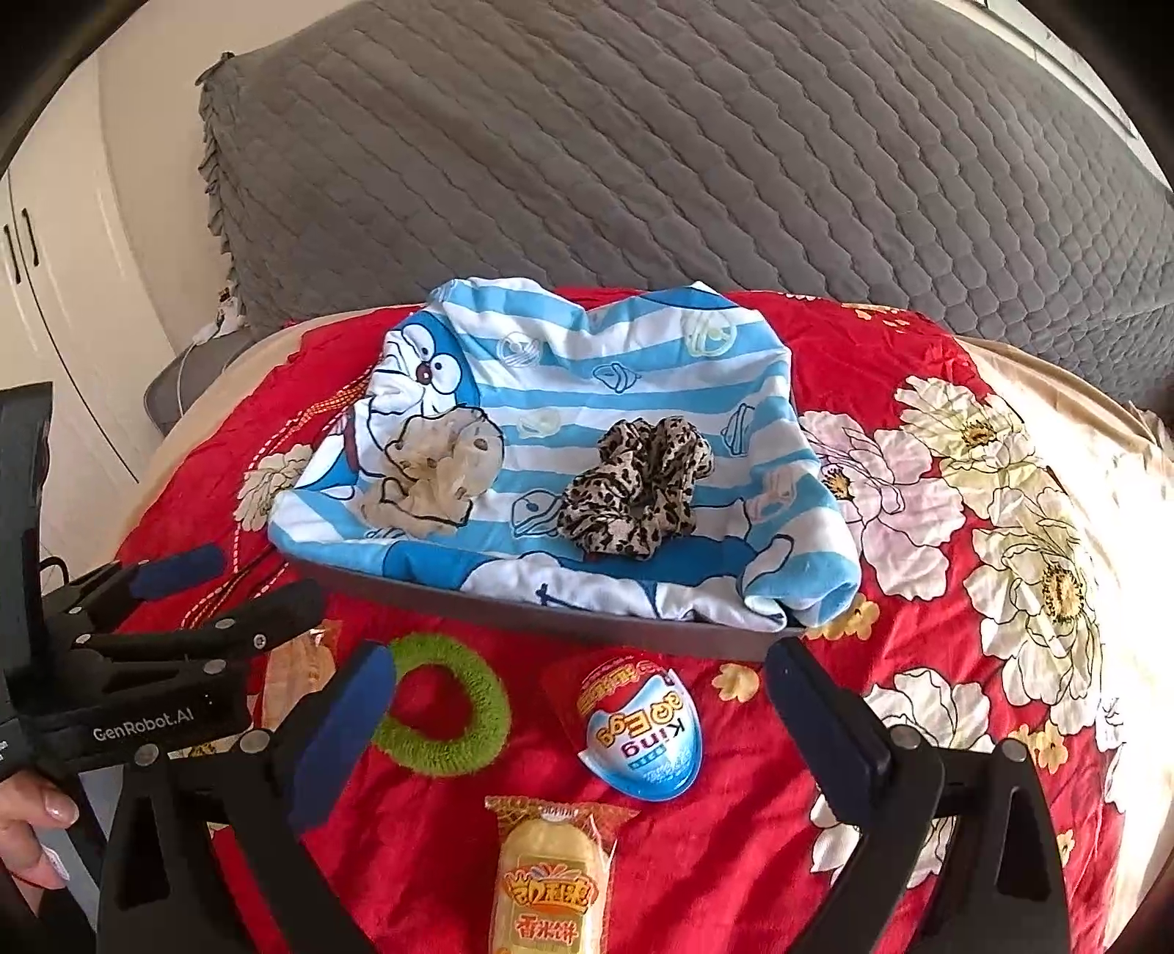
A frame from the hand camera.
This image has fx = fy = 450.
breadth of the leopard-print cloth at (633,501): 60mm
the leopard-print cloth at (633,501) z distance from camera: 246mm
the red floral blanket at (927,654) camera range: 168mm
